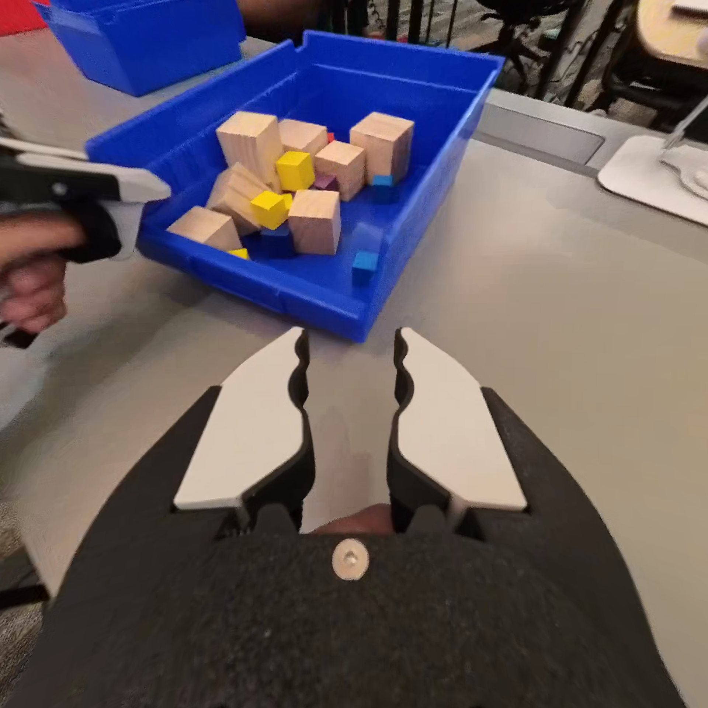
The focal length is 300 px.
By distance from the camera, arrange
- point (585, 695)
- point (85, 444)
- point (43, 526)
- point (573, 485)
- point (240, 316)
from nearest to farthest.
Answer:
point (585, 695), point (573, 485), point (43, 526), point (85, 444), point (240, 316)

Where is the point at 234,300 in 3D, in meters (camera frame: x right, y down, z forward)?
(-0.103, -0.046, 0.256)

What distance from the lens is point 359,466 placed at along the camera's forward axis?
18.4 cm

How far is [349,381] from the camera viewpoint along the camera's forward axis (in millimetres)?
215

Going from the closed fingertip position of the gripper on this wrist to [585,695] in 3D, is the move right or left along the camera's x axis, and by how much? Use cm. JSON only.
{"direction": "right", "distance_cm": 3.0}

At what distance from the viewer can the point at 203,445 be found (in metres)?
0.07

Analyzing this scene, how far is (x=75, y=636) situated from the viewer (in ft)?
0.14

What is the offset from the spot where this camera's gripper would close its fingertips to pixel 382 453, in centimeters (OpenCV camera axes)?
(1.9, 7.3, 4.5)

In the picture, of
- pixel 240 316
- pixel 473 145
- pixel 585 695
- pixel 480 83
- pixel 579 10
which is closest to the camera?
pixel 585 695

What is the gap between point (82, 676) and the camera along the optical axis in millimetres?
38

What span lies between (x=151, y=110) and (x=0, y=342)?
0.19 metres

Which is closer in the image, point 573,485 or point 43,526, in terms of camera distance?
point 573,485

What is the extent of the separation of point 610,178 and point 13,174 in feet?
1.70

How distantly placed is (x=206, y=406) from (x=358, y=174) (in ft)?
1.04

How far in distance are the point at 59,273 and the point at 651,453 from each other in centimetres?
40.0

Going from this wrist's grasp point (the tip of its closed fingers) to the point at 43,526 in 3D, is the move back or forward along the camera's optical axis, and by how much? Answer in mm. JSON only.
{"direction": "forward", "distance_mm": 24}

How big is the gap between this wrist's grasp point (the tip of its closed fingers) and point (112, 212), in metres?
0.19

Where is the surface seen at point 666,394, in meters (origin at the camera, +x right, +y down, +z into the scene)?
(0.220, 0.028, 0.209)

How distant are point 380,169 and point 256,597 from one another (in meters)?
0.36

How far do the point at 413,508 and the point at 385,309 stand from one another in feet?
0.63

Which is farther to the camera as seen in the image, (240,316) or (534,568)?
(240,316)

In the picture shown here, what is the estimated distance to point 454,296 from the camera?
0.845 feet

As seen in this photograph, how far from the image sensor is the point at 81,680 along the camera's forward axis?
0.04 metres

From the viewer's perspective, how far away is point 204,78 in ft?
1.94

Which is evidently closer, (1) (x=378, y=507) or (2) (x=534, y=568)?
(2) (x=534, y=568)

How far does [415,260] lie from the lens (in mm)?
281

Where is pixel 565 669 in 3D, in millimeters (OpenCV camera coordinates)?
(28, 41, 39)
